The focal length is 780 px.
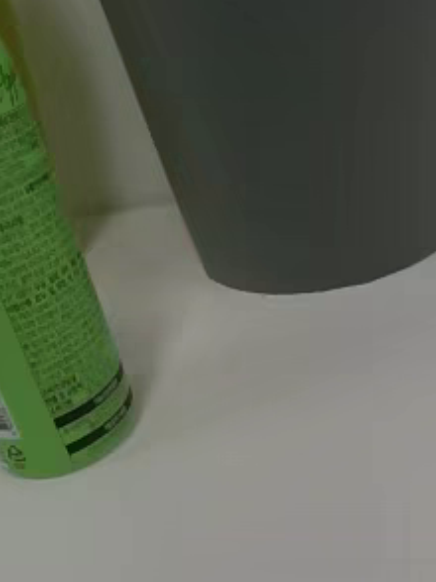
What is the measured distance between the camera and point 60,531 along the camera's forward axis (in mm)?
282

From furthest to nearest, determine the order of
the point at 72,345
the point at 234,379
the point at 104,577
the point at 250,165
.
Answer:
the point at 250,165 > the point at 234,379 > the point at 72,345 > the point at 104,577

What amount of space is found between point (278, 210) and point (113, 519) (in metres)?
0.178

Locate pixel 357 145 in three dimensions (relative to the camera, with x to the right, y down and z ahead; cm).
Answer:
(6.6, -6.8, 37.2)

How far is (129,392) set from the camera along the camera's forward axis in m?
0.332

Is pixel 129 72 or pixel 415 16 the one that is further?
pixel 129 72

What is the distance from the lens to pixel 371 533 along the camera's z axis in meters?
0.242

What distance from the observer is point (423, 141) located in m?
0.385

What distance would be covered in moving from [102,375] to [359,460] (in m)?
0.106

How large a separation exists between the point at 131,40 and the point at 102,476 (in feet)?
0.681

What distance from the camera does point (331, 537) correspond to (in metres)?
0.244

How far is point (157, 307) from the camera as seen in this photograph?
43.8 cm

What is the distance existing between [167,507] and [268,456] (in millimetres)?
43

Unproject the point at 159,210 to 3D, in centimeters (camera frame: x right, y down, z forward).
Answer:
(-4.3, -5.8, 59.6)

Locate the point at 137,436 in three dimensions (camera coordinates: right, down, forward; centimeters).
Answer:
(-3.4, 6.2, 32.6)

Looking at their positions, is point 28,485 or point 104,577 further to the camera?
point 28,485

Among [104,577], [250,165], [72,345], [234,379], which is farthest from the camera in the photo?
[250,165]

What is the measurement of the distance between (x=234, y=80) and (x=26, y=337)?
0.155 m

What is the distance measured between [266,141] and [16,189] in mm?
140

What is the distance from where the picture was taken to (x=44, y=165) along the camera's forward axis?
0.287 metres

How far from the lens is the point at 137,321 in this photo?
428 mm

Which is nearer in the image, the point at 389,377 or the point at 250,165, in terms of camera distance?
the point at 389,377

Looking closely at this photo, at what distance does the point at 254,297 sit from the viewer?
422 millimetres
